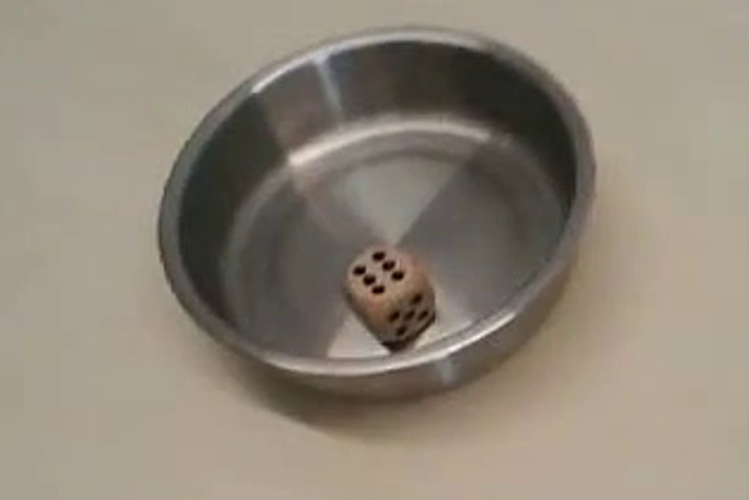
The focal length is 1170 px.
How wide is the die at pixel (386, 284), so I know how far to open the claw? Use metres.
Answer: 0.039 m
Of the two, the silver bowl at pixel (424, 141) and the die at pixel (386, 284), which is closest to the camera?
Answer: the die
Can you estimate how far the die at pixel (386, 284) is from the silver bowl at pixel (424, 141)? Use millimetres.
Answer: 106 mm
